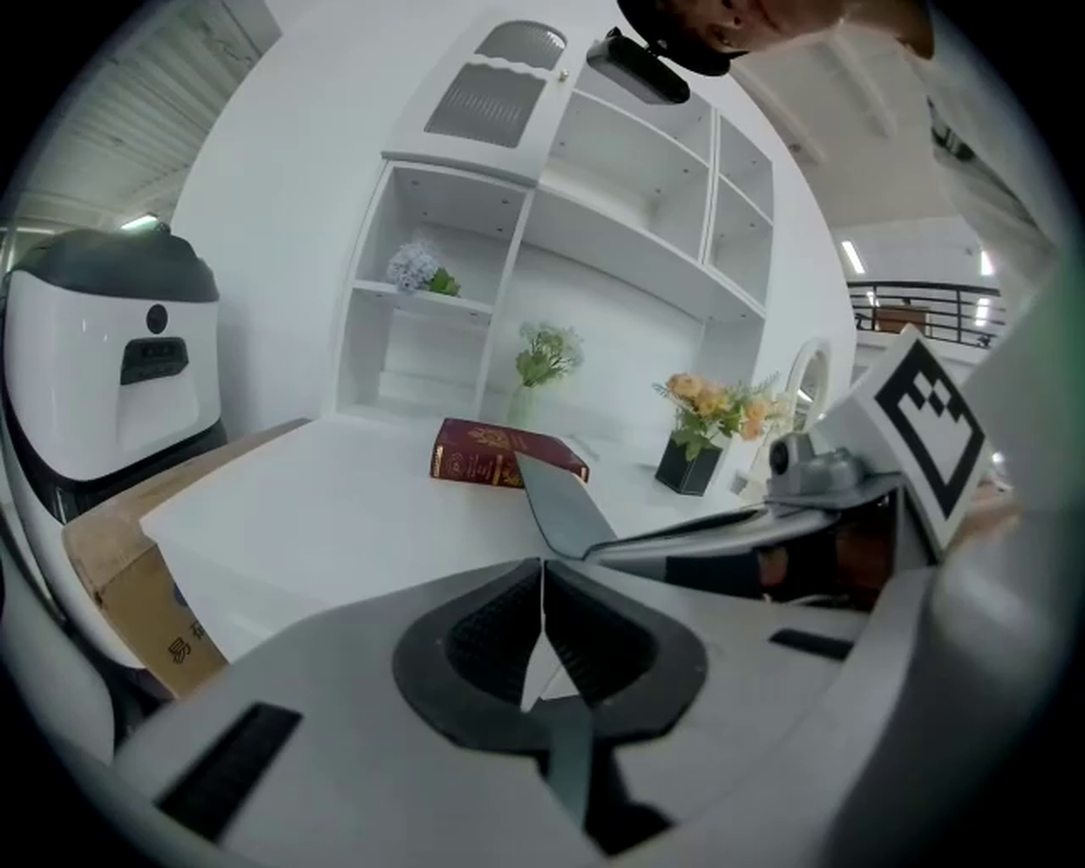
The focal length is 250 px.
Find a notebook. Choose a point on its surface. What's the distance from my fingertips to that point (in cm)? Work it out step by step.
Where the fingertips would meet: at (558, 550), depth ≈ 11.0 cm
Notebook: at (504, 453), depth ≈ 34.5 cm
Forward = object depth − fingertip depth = 34.5 − 11.0 = 23.5 cm
Right of the fingertips ≈ -5.7 cm
Down from the fingertips ≈ -2.5 cm
Straight-line distance = √(forward² + right² + down²) = √(23.5² + (-5.7)² + (-2.5)²) = 24.3 cm
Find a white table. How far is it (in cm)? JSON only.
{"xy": [322, 507], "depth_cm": 19.9}
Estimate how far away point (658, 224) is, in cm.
61.0
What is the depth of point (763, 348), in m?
0.588
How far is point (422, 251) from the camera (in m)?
0.336
